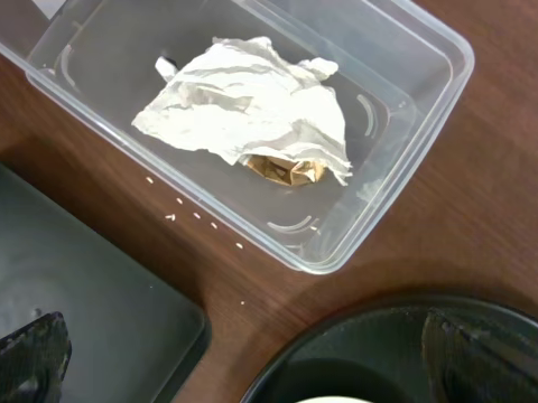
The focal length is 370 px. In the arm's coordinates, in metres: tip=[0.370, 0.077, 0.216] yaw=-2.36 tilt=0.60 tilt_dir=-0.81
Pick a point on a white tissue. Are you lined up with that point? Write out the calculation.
White tissue: at (246, 105)
Going straight down, the gripper lands at: (243, 278)
Error right in the image ≈ -0.001 m
Error up in the image ≈ 0.139 m
Image right, in the arm's axes = (cos(yaw), sin(yaw)) = (cos(-2.36), sin(-2.36)) = (-0.710, -0.704)
Image up, in the arm's axes = (-sin(yaw), cos(yaw)) = (0.704, -0.710)
Move = error right × image right + error up × image up = -0.001 × (-0.710, -0.704) + 0.139 × (0.704, -0.710) = (0.099, -0.098) m
Target = tip + move = (0.370, 0.077) + (0.099, -0.098) = (0.469, -0.021) m
Distance to move = √(0.099² + (-0.098)²) = 0.139 m
Lined up (within 0.02 m)? 0.139 ≥ 0.02, so no
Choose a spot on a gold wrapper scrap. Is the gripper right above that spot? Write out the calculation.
Gold wrapper scrap: at (290, 174)
Going straight down, the gripper lands at: (243, 278)
Error right in the image ≈ 0.037 m
Error up in the image ≈ 0.087 m
Image right, in the arm's axes = (cos(yaw), sin(yaw)) = (cos(-2.36), sin(-2.36)) = (-0.710, -0.704)
Image up, in the arm's axes = (-sin(yaw), cos(yaw)) = (0.704, -0.710)
Move = error right × image right + error up × image up = 0.037 × (-0.710, -0.704) + 0.087 × (0.704, -0.710) = (0.035, -0.088) m
Target = tip + move = (0.370, 0.077) + (0.035, -0.088) = (0.405, -0.011) m
Distance to move = √(0.035² + (-0.088)²) = 0.095 m
Lined up (within 0.02 m)? 0.095 ≥ 0.02, so no
